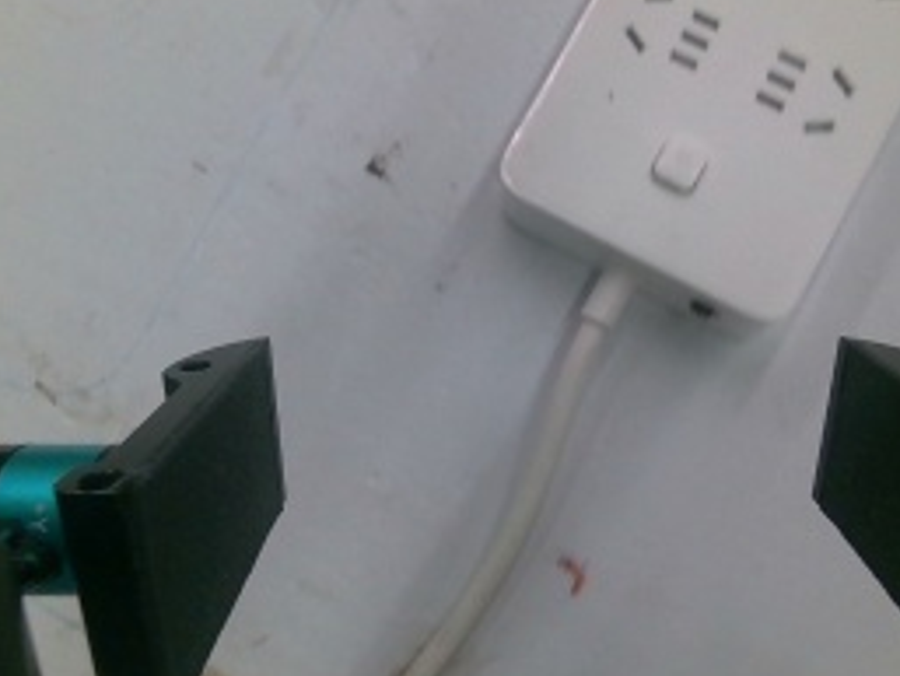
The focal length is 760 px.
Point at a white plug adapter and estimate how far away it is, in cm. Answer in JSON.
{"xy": [691, 152], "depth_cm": 19.8}
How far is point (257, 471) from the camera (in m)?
0.107
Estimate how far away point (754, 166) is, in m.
0.198
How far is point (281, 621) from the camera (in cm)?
22.5
